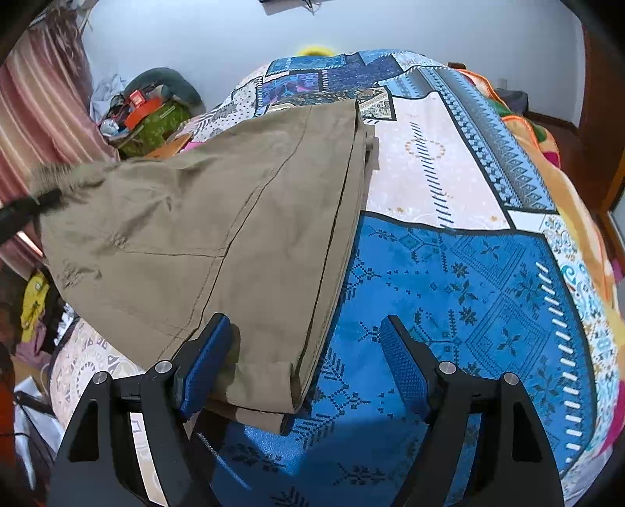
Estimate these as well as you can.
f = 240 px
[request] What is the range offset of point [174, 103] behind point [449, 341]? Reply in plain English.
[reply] by 117.3 cm
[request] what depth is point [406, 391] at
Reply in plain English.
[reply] I'd estimate 7.4 cm.
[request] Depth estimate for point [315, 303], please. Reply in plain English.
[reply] Approximately 11.8 cm.
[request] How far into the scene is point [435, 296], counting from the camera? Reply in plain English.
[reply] 13.9 cm.
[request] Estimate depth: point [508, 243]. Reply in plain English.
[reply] Roughly 14.7 cm.
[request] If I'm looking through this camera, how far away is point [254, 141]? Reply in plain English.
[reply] Estimated at 20.7 cm.
